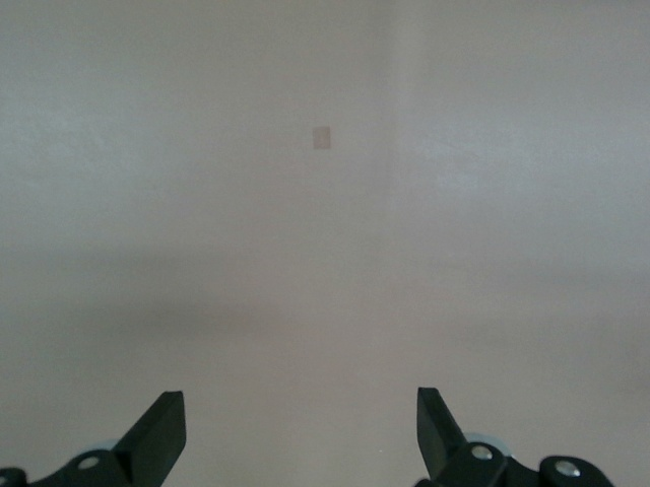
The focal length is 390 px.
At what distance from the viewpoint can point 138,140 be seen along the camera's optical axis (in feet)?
1.721

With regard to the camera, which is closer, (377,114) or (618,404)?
(377,114)

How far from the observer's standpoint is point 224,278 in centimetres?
55.3

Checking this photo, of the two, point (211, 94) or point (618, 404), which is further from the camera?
point (618, 404)

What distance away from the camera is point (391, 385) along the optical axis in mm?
585

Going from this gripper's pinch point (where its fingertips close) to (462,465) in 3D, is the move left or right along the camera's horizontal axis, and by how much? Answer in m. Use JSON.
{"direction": "right", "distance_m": 0.045}

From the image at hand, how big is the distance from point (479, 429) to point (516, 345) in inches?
5.63

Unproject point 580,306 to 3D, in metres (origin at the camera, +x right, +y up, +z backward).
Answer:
(0.378, -0.088, -0.585)

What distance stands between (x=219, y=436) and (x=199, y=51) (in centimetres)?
54.5

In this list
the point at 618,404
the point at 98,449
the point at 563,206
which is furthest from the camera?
the point at 618,404

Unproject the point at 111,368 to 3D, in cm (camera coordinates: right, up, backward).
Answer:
(-31.2, -17.4, -56.1)

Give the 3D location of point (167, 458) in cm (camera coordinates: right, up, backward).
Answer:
(-5.5, -7.2, -13.4)

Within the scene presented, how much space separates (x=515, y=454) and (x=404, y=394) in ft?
0.678

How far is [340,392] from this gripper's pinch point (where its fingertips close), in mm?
446

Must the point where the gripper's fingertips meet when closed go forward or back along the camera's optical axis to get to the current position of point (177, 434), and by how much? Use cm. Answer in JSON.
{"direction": "back", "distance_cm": 2.0}

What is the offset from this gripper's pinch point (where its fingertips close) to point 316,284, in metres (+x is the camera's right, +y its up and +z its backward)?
(-0.006, 0.010, -0.396)

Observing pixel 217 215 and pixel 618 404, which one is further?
pixel 618 404

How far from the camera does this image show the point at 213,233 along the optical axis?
0.545 m

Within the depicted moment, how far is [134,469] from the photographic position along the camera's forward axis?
4.46 inches

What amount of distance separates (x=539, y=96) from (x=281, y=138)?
36.3 centimetres

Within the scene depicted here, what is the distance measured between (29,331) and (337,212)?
1.522 feet

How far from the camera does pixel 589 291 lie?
0.582 m

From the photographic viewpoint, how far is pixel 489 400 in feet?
1.956

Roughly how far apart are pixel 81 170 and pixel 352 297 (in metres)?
0.409

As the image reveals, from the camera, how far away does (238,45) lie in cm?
51.6

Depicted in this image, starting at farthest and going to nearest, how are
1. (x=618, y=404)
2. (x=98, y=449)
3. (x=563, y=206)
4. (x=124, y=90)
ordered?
(x=618, y=404) > (x=563, y=206) > (x=124, y=90) > (x=98, y=449)

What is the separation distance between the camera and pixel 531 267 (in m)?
0.573
